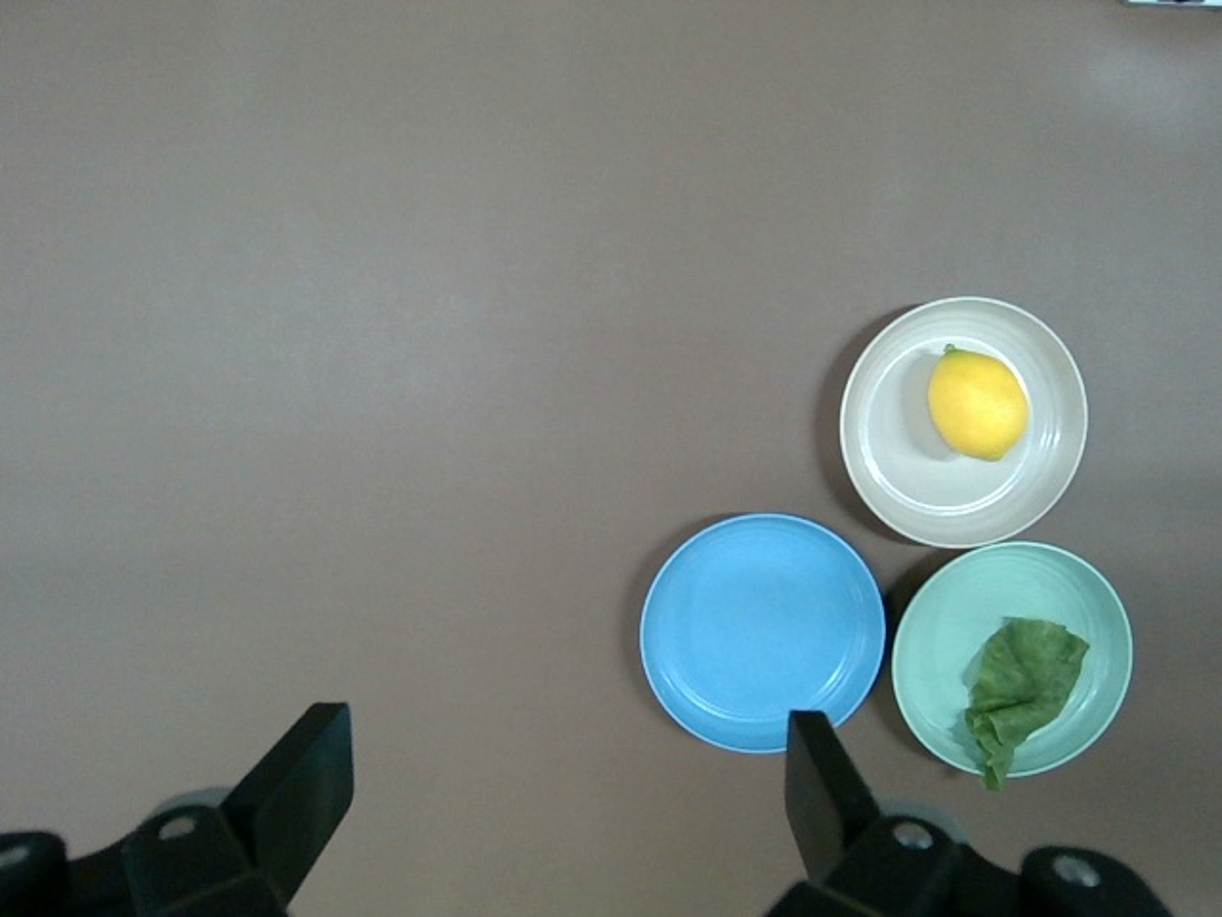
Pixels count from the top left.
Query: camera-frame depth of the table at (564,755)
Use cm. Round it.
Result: 63 centimeters from the camera.
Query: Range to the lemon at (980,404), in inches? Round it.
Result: Depth: 21 inches.
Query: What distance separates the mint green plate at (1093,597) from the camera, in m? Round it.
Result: I'd estimate 0.60 meters.
